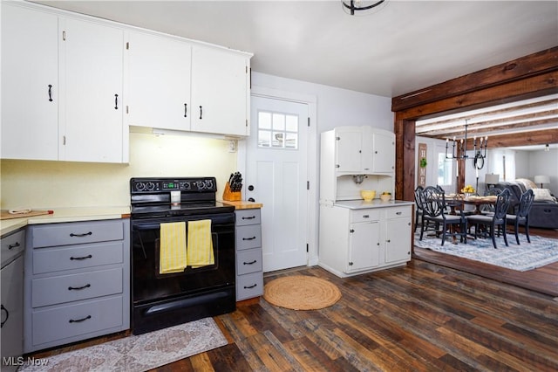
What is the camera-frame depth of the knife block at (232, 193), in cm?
282.8
